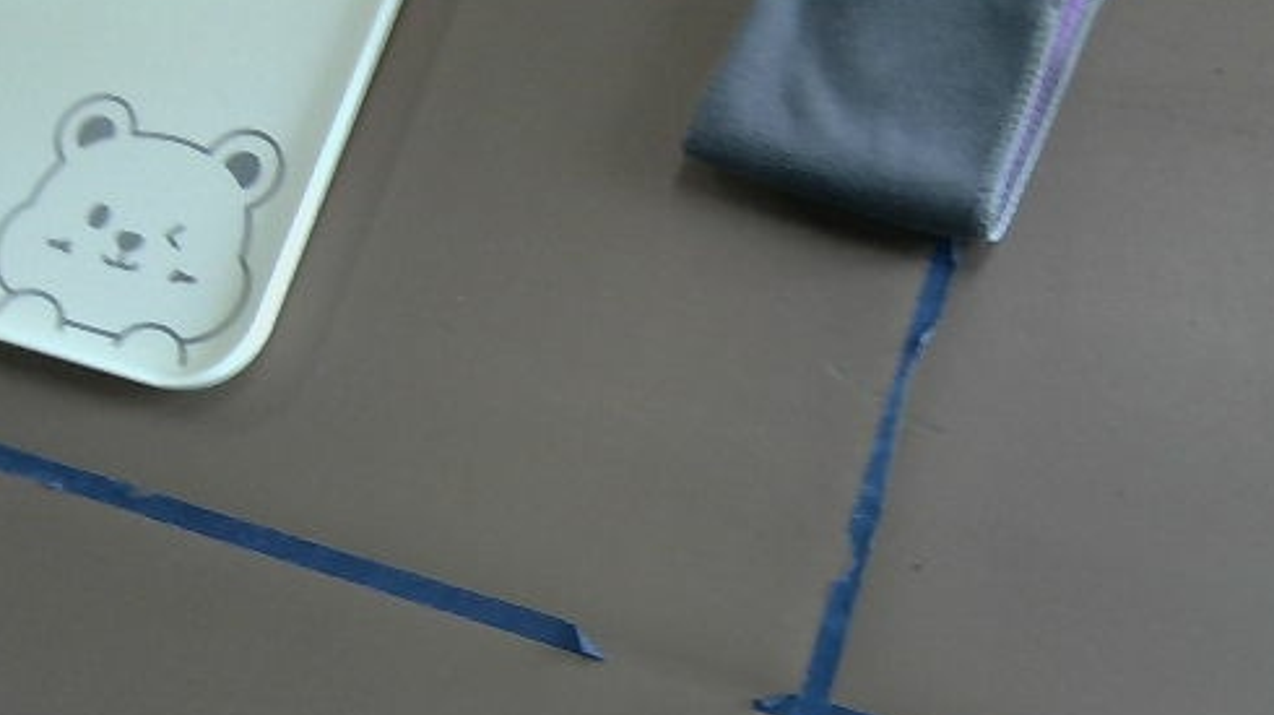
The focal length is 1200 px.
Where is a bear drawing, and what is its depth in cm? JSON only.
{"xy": [126, 243], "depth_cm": 47.1}
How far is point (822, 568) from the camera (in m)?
0.41
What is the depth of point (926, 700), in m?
0.40
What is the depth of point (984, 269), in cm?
43.3
